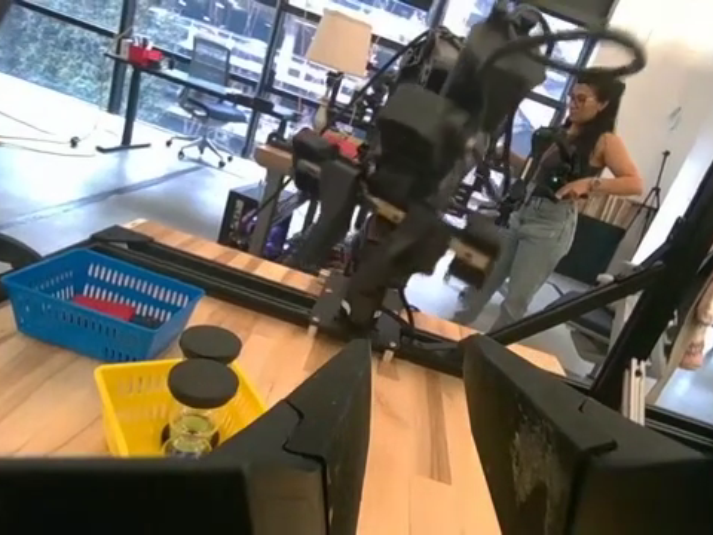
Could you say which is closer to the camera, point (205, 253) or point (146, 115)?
point (205, 253)

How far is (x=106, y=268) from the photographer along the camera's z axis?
1.814 feet

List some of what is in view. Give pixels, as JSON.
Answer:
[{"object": "person", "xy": [562, 186]}]

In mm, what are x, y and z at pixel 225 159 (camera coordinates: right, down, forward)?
(-1208, -994, 4506)

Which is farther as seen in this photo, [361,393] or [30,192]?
[30,192]

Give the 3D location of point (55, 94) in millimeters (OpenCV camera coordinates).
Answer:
(-2839, -1636, 4658)

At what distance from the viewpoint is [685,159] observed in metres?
3.582

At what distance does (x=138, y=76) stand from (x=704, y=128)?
4.688 meters

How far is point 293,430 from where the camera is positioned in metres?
0.064

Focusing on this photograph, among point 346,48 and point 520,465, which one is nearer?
point 520,465

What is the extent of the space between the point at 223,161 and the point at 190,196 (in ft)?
2.890

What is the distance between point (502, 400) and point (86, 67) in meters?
5.329

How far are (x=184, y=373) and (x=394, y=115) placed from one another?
0.735ft

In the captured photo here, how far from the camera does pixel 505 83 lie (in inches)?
13.34

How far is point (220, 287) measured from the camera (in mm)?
664

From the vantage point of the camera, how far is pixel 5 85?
4622 mm

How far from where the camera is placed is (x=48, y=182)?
317.5cm

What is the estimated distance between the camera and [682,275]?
0.576 meters
